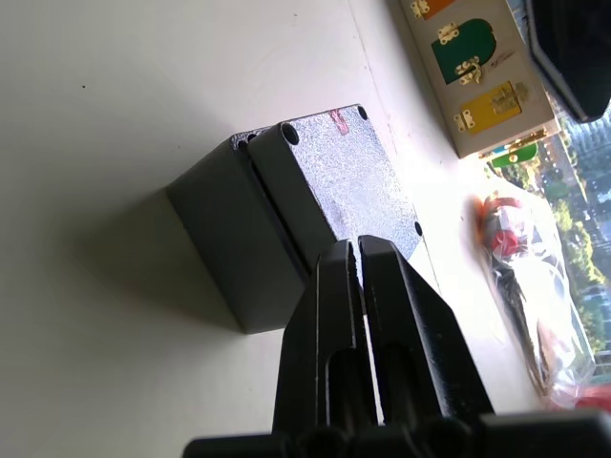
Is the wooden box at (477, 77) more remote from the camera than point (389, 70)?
yes
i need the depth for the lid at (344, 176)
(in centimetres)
12.5
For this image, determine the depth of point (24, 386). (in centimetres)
8.8
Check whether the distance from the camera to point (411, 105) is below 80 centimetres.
yes
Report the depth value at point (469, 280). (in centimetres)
38.4
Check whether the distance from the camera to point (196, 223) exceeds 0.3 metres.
no
